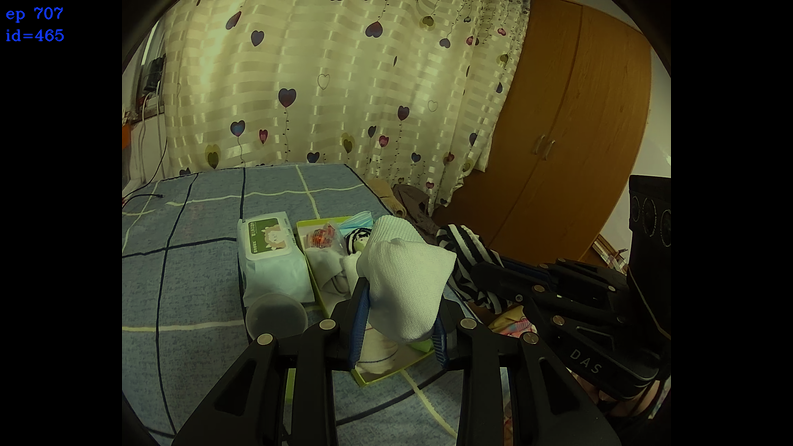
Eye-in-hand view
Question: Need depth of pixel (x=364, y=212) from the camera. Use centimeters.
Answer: 40.7 centimetres.

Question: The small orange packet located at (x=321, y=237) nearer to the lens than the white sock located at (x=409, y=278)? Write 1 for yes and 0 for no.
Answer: 0

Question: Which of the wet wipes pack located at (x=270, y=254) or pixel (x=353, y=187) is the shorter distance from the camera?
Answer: The wet wipes pack located at (x=270, y=254).

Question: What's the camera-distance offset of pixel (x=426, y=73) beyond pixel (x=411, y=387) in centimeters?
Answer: 45.7 centimetres.

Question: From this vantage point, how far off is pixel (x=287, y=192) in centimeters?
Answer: 45.8 centimetres.

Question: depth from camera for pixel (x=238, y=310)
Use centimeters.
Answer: 21.2 centimetres.

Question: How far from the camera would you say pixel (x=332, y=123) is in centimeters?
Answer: 63.0 centimetres.

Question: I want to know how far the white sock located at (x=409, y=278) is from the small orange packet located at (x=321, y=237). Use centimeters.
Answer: 27.1 centimetres.

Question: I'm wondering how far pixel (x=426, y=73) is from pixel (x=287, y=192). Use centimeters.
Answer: 69.2 centimetres.

